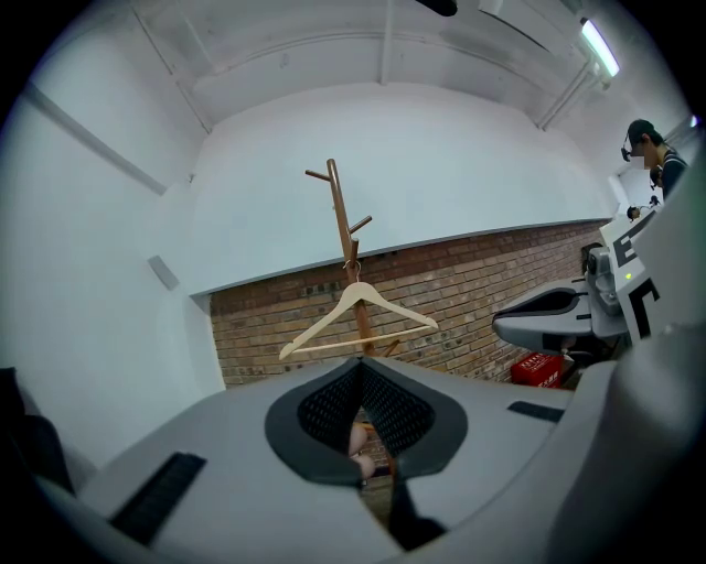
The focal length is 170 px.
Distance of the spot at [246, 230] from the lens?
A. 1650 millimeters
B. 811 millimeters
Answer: B
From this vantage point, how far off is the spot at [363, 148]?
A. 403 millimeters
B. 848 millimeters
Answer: B
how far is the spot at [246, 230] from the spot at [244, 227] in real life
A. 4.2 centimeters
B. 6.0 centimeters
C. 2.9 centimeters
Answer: C
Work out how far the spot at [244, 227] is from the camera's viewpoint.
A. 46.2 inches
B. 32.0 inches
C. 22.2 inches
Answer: B
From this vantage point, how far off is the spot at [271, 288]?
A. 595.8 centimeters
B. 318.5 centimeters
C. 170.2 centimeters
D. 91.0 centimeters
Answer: D
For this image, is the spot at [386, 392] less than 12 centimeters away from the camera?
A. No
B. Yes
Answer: B
